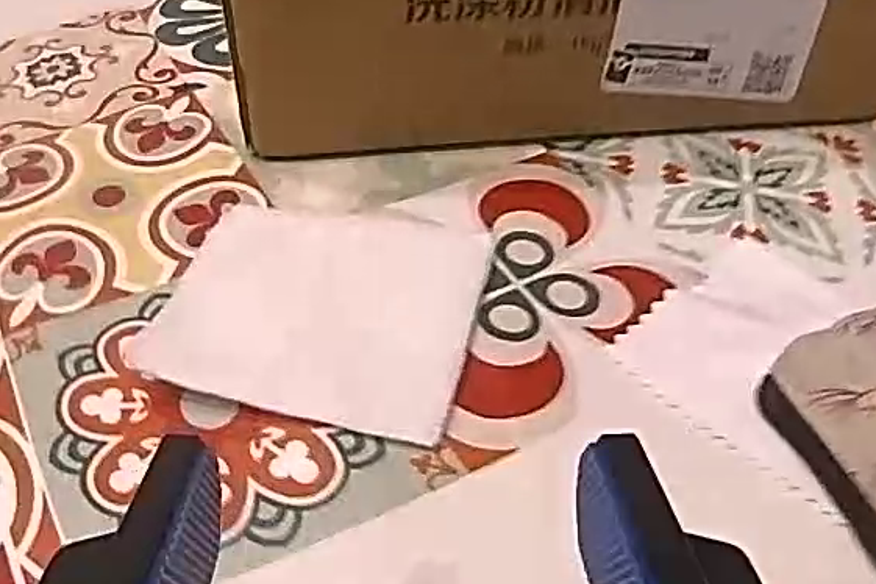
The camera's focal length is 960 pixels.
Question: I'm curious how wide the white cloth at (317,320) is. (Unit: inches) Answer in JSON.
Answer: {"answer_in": 3.2}

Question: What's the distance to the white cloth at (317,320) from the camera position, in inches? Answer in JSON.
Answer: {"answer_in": 9.9}

